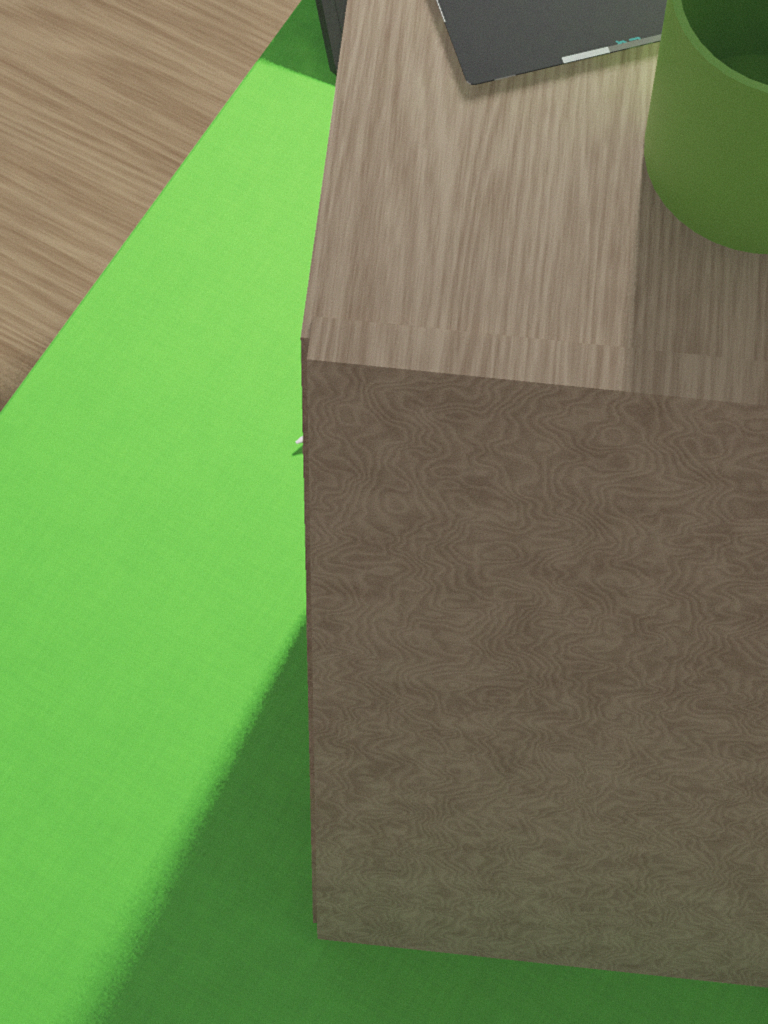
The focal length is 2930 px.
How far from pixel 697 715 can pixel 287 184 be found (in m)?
0.651

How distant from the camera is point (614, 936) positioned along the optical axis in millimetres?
1546

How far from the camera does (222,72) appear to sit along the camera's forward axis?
2667 millimetres

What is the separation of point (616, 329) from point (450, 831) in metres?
0.451

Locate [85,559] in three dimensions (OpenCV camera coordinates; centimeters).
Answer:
(-17.4, 2.8, 170.5)

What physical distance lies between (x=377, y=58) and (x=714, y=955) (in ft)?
2.092

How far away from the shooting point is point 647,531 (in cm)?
112.8

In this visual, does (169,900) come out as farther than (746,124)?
Yes

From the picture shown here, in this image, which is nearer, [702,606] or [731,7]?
[731,7]

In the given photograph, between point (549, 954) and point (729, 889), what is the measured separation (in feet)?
0.503

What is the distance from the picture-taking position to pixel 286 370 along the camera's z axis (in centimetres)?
176.5

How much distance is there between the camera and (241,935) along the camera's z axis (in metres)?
1.603

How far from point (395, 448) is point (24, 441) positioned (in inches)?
27.01

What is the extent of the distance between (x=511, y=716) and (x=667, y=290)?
30.4 centimetres

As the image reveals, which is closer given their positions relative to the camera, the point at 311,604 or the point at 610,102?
the point at 610,102

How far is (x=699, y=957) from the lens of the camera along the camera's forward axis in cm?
156.1

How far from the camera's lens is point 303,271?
5.895ft

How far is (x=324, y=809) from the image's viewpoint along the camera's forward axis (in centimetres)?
142.7

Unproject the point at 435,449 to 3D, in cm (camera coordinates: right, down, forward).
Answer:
(1.9, -2.3, 108.7)

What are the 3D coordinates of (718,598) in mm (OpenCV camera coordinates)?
(134, 35, 1173)

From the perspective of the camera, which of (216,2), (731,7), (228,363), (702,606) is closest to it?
(731,7)

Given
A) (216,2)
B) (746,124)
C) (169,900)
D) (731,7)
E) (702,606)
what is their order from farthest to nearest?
(216,2) > (169,900) > (702,606) > (731,7) > (746,124)

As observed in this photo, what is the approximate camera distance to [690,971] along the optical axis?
1583mm
